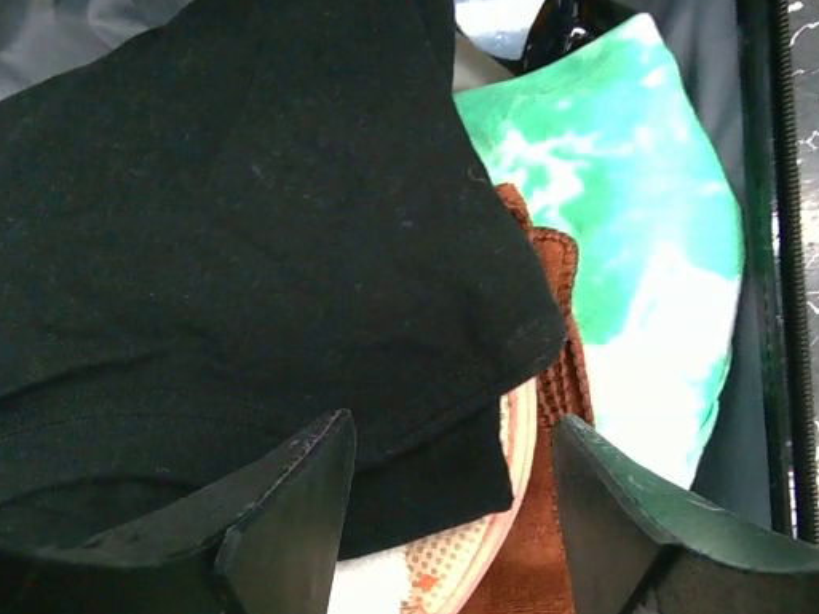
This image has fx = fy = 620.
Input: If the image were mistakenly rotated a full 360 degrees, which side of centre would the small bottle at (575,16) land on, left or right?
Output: right
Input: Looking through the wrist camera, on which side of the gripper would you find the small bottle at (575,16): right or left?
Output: right
